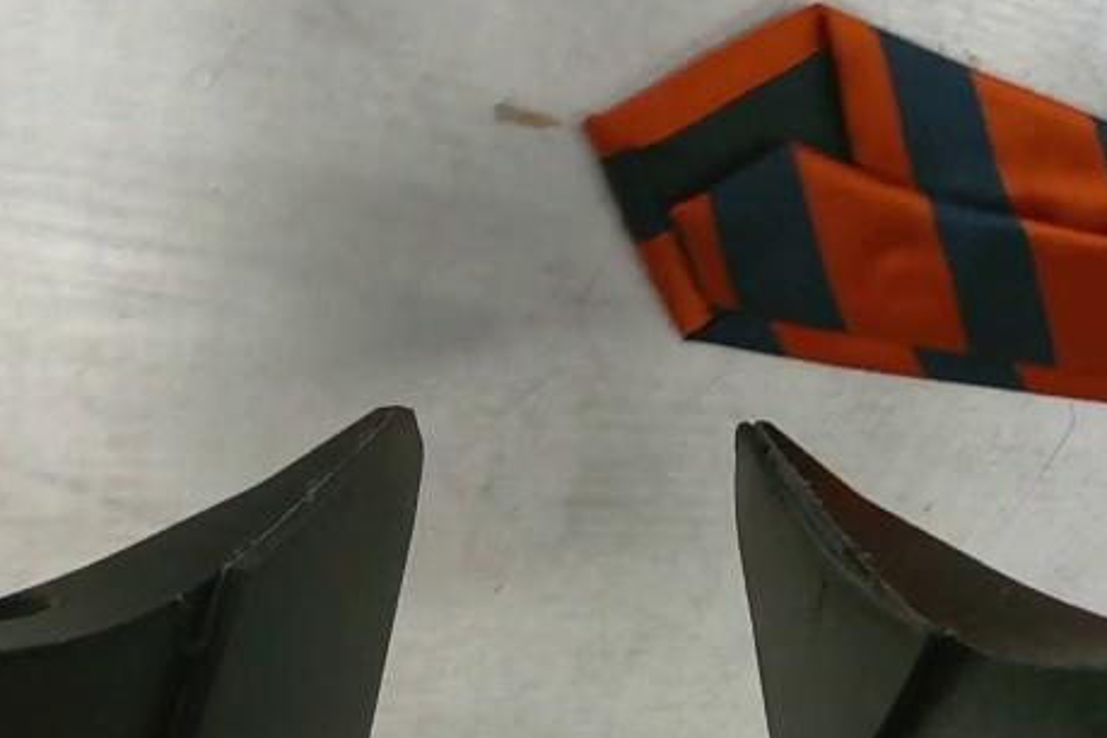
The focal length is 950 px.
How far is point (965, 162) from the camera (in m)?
0.189
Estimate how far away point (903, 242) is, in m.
0.190
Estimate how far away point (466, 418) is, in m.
0.192
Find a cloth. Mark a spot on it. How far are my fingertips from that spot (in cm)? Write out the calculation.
Where the fingertips would meet: at (573, 438), depth ~ 14.9 cm
Cloth: at (842, 196), depth ~ 18.3 cm
Ahead = object depth - fingertip depth = 18.3 - 14.9 = 3.4 cm
Right of the fingertips ~ 5.1 cm
Down from the fingertips ~ -4.3 cm
Distance = sqrt(ahead**2 + right**2 + down**2) = sqrt(3.4**2 + 5.1**2 + (-4.3)**2) = 7.5 cm
